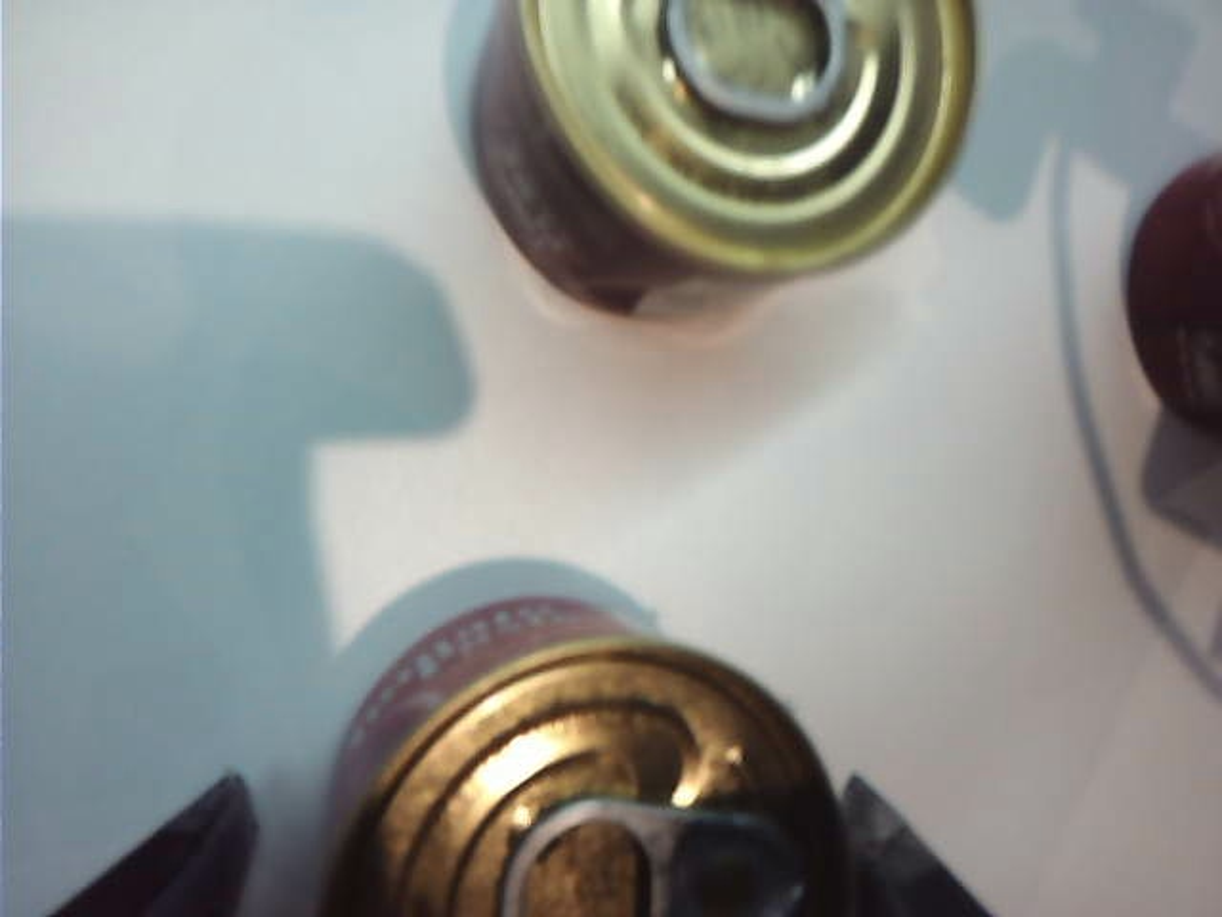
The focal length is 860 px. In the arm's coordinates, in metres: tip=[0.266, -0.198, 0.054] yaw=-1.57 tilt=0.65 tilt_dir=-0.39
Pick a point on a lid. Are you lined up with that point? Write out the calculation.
Lid: pixel (590, 803)
Going straight down, the gripper lands at: (542, 808)
Offset right in the picture ~ 0.003 m
Offset up in the picture ~ 0.003 m
Picture right, in the arm's axes = (cos(yaw), sin(yaw)) = (cos(-1.57), sin(-1.57)) = (0.001, -1.000)
Picture up, in the arm's axes = (-sin(yaw), cos(yaw)) = (1.000, 0.001)
Move = offset right * picture right + offset up * picture up = 0.003 * (0.001, -1.000) + 0.003 * (1.000, 0.001) = (0.003, -0.003) m
Goal = tip + move = (0.266, -0.198) + (0.003, -0.003) = (0.269, -0.201) m
Distance to move = sqrt(0.003**2 + (-0.003)**2) = 0.004 m
Lined up (within 0.02 m)? 0.004 < 0.02, so yes
